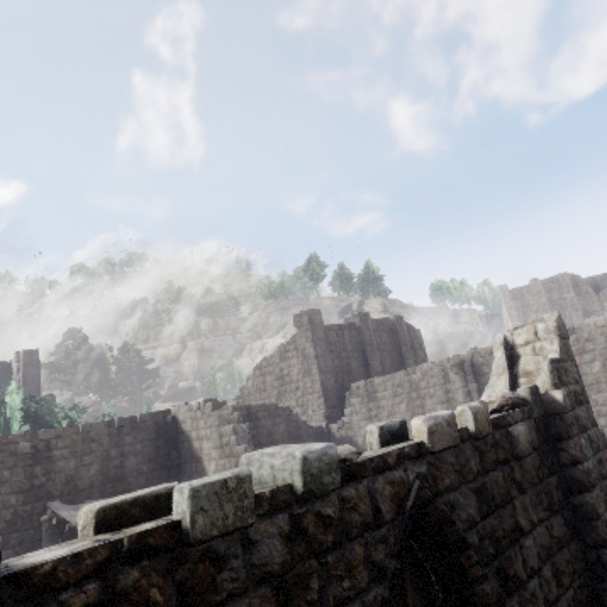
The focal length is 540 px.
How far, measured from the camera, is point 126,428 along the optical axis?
24942 mm

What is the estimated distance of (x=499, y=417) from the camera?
730cm

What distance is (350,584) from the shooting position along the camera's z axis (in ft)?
15.7

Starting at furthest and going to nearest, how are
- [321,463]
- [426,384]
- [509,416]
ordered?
[426,384]
[509,416]
[321,463]

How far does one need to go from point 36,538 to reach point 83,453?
3.06 m

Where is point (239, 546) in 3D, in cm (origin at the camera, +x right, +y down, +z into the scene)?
(-41, 165, 414)

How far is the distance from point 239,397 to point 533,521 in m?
32.1

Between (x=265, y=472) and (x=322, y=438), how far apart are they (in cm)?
2827

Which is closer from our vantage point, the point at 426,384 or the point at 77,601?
the point at 77,601

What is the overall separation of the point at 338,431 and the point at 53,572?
2940 centimetres

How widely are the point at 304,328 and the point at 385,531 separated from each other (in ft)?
94.8

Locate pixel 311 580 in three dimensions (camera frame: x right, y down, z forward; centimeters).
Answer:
(10, 206, 451)

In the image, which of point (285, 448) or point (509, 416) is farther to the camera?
point (509, 416)

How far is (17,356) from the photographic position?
47.1m

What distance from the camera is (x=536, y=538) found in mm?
7169

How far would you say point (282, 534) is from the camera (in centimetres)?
441

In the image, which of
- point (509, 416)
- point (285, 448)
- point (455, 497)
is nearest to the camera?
point (285, 448)

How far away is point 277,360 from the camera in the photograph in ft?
118

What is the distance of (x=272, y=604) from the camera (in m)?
4.24

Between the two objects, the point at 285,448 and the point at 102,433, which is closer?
the point at 285,448

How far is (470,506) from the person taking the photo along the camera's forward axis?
20.6ft

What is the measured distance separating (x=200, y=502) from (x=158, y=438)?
75.4 feet

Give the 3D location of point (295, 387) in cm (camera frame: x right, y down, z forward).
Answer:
(-25, 497, 3485)
